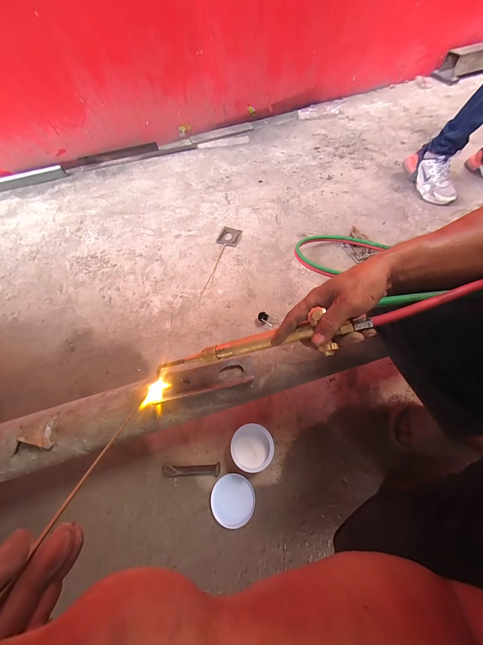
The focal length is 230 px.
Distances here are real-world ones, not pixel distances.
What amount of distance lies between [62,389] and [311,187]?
128.2 centimetres

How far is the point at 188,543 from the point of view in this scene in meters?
0.524

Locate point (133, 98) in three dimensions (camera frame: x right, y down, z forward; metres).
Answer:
(-0.529, -1.093, 1.127)

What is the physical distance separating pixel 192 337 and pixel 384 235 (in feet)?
2.787

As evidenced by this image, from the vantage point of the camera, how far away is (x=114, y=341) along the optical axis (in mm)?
776

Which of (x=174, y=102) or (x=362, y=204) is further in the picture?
(x=174, y=102)

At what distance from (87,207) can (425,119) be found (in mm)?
1858

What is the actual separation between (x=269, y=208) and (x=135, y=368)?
866mm

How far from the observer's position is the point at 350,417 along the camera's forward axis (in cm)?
62.9

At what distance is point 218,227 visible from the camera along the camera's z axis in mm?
1007

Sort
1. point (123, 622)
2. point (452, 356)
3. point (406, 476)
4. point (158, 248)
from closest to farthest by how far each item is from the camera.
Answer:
point (123, 622) < point (452, 356) < point (406, 476) < point (158, 248)

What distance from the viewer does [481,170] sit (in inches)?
40.59

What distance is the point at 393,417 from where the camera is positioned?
24.05 inches

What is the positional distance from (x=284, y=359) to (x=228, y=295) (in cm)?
41.6

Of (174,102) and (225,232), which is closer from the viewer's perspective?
(225,232)

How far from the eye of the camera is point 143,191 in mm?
1126

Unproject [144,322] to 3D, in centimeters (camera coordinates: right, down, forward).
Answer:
(-33.9, -0.1, 80.7)

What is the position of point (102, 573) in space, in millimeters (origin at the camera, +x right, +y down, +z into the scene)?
(-306, 554, 508)

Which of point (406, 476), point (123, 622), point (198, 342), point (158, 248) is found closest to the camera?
point (123, 622)

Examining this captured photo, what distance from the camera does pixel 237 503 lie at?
0.549 m

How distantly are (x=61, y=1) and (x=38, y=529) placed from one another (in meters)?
1.706

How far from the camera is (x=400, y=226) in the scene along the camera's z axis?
0.948 meters
